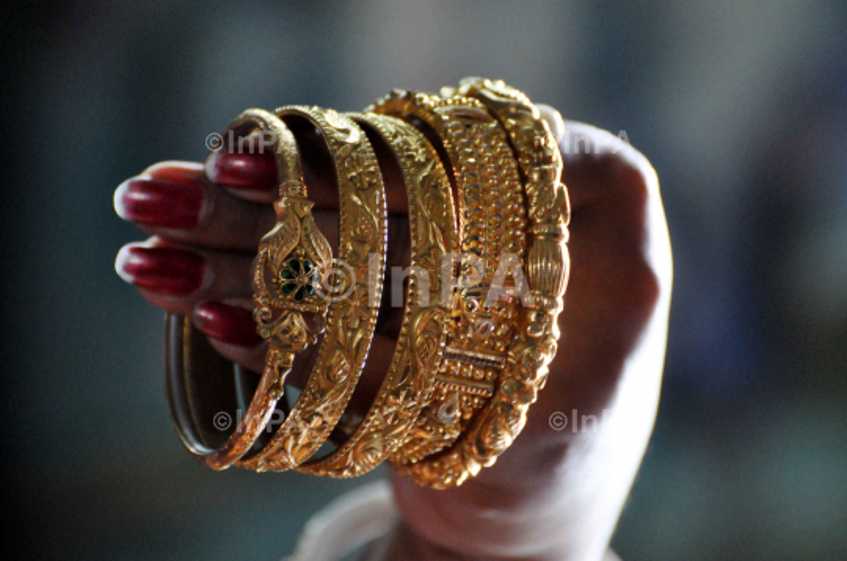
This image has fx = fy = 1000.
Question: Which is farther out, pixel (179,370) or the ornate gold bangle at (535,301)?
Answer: pixel (179,370)

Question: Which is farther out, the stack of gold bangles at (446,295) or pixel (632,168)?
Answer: pixel (632,168)

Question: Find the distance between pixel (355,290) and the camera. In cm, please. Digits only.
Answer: 16.1

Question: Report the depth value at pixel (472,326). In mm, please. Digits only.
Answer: 168

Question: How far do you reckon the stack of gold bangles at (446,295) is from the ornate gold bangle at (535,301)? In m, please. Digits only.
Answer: 0.016

